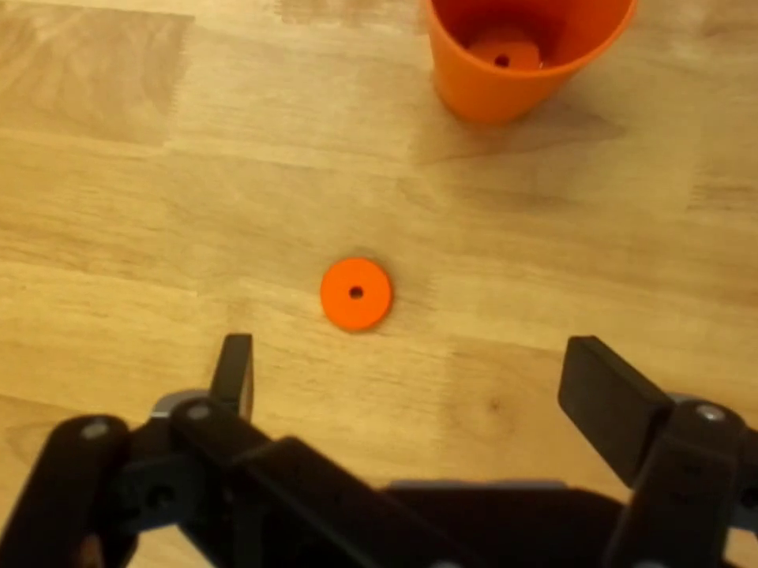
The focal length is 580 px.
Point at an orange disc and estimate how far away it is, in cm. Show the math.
Pixel: (357, 282)
Edge pixels: (320, 294), (392, 294)
Size in pixels = 392 − 320 = 72 px
True size ≈ 3.5 cm
Distance = focal length × true size / size in pixels = 580 × 3.5 / 72 = 28.2 cm
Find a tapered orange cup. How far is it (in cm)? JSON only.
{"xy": [512, 44], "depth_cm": 29.3}
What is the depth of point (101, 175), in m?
0.325
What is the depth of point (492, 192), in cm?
29.2
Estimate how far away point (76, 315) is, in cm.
32.3
